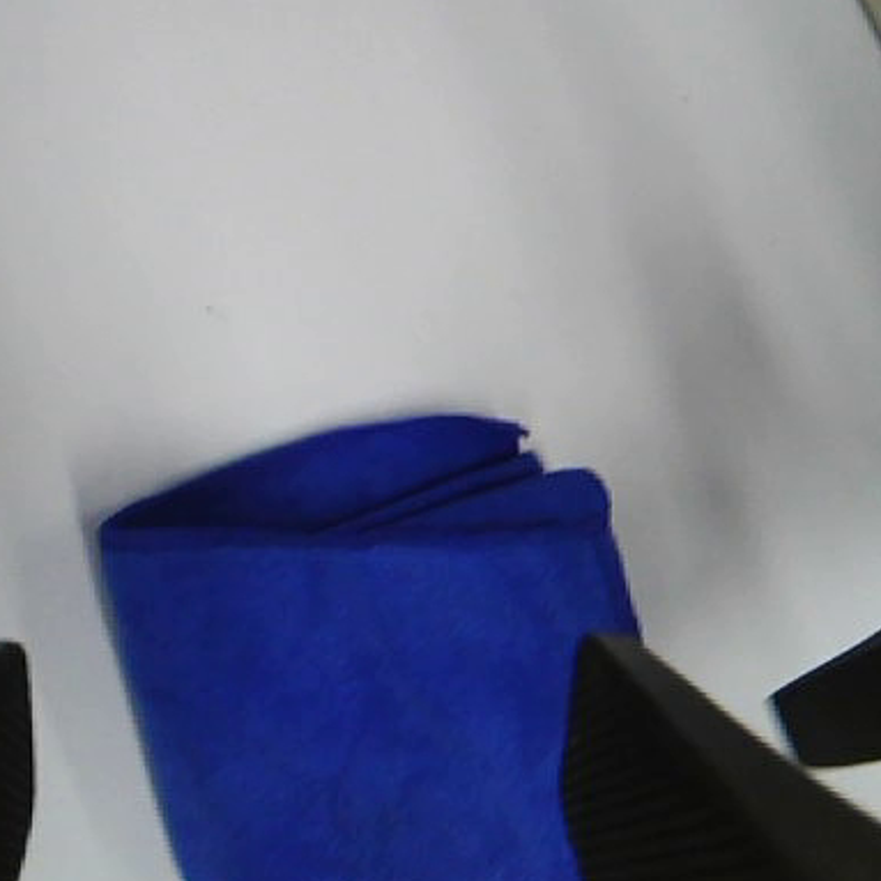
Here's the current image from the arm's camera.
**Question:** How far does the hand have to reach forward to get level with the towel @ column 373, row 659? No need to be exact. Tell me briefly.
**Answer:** 19 centimetres in the pointing direction.

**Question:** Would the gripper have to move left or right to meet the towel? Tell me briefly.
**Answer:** The answer is right.

